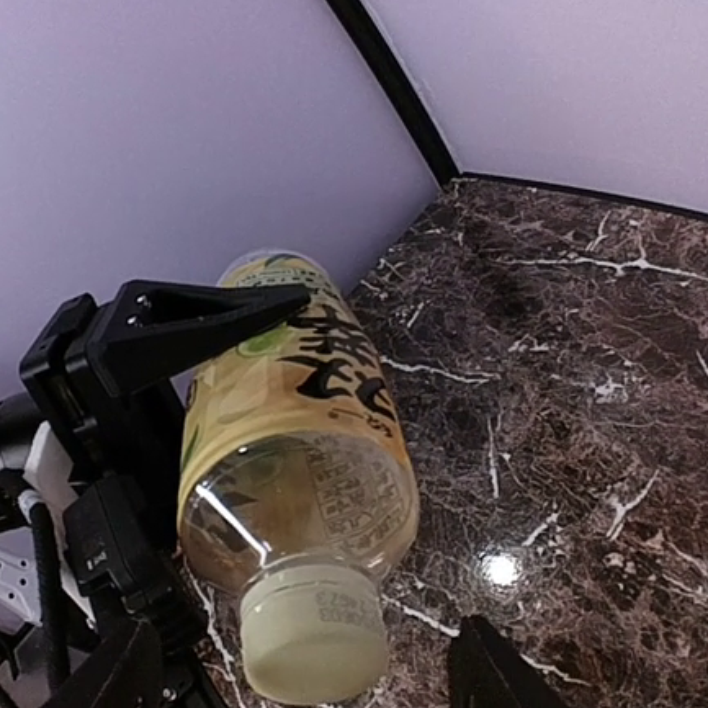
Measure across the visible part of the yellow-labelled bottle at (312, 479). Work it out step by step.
Real size ≈ 5.9 cm
Edges: (184, 472), (414, 485)
Size in the image = sqrt((414 - 184)^2 + (485 - 472)^2) = 230 px
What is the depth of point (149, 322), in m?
0.202
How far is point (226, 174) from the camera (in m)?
0.675
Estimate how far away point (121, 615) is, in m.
0.125
